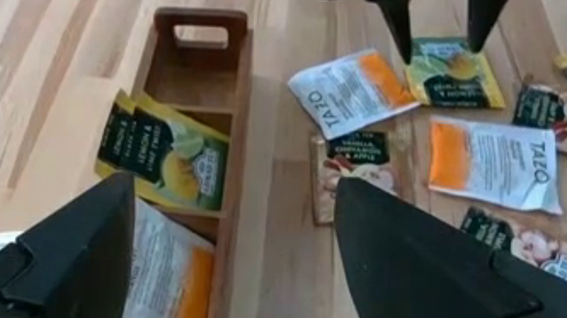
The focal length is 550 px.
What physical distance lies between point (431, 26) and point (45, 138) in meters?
0.333

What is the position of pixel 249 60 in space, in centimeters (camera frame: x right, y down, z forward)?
(-2.5, -7.1, 39.6)

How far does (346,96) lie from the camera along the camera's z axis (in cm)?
42.9

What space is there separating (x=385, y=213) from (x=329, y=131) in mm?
319

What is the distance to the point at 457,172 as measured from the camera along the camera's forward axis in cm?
39.7

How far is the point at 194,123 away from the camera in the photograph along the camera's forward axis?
35.4cm

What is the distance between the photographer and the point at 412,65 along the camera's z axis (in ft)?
1.491

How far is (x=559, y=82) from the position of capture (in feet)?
1.496

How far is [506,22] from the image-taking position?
1.617 ft

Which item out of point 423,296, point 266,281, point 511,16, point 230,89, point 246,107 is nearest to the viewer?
point 423,296

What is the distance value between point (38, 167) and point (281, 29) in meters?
0.233

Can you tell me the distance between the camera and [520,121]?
1.402 feet

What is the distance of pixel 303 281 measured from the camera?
0.349m

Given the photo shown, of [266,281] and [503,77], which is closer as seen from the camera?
[266,281]

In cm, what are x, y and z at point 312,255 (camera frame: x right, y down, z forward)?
(1.6, 6.0, 35.9)

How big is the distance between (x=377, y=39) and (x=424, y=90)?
6.6cm

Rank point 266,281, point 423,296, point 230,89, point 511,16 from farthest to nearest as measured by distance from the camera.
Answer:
1. point 511,16
2. point 230,89
3. point 266,281
4. point 423,296

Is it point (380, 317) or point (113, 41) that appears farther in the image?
point (113, 41)

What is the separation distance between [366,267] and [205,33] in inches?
13.94

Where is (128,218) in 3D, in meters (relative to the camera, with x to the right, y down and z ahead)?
(-0.026, 0.010, 0.092)

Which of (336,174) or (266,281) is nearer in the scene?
(266,281)

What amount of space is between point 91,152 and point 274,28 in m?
0.193

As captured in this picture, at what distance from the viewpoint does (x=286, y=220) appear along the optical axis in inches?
14.64
